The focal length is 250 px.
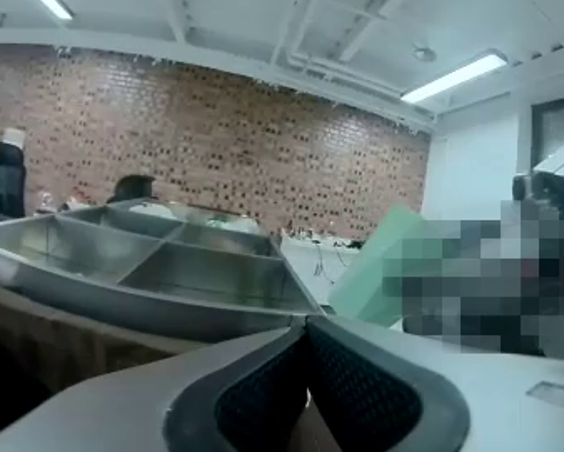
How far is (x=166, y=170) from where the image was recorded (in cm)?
248.8

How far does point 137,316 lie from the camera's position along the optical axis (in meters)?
0.22

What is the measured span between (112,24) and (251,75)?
185.8 centimetres

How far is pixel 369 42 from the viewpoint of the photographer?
6.486 feet

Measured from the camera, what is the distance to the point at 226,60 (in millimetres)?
2351

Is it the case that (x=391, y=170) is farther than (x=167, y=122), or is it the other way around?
(x=391, y=170)

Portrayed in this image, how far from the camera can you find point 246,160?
2613mm

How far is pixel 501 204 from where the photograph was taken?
6.568ft

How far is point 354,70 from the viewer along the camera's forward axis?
217.7 centimetres

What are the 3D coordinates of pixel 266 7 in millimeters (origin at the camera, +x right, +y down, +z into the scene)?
(-166, -1971, 1776)

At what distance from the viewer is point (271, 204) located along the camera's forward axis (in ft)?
8.97

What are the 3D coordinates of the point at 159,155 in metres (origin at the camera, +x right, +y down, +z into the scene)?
(-1.305, -0.713, 2.452)

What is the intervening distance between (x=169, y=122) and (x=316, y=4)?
6.080 feet

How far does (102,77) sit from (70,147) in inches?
34.12

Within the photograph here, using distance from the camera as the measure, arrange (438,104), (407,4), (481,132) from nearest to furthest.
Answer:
1. (407,4)
2. (481,132)
3. (438,104)

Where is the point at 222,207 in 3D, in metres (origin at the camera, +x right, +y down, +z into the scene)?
(-0.632, -0.188, 2.648)

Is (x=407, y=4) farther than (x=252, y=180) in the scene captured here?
No

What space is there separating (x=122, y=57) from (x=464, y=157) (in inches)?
164.02

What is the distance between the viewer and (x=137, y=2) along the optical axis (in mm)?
1787

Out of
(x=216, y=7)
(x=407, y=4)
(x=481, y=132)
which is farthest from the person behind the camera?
(x=481, y=132)

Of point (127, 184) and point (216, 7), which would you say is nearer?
point (127, 184)

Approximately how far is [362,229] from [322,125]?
1337 mm

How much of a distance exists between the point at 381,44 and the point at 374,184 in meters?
1.60
